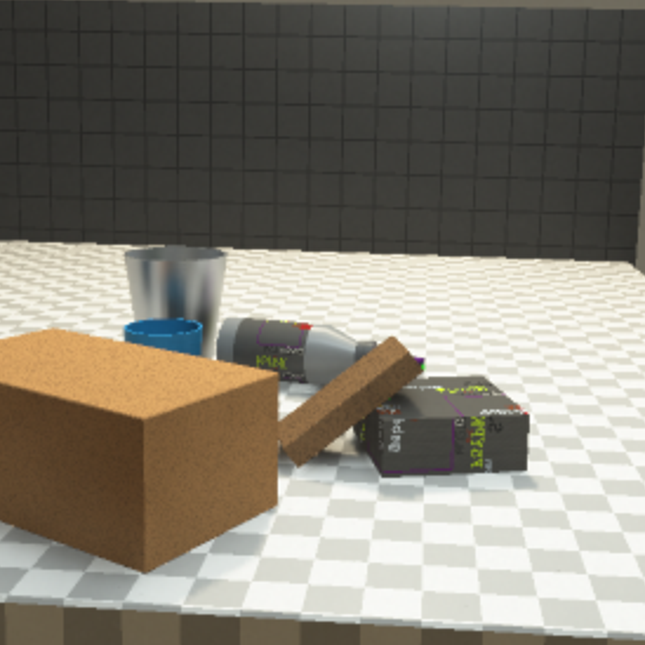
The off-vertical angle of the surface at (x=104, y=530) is 0°.
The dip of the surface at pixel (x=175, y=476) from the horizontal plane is 90°.
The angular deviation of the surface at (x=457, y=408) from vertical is 88°.
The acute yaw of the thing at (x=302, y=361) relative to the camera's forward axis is 73°.
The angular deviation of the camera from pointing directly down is 78°.
